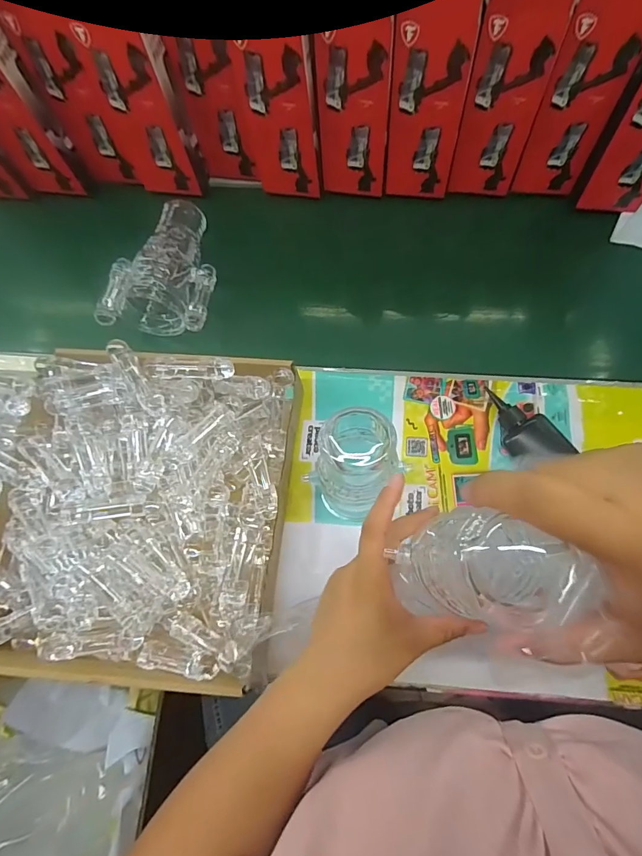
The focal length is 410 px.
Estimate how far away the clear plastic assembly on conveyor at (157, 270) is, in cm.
52.3
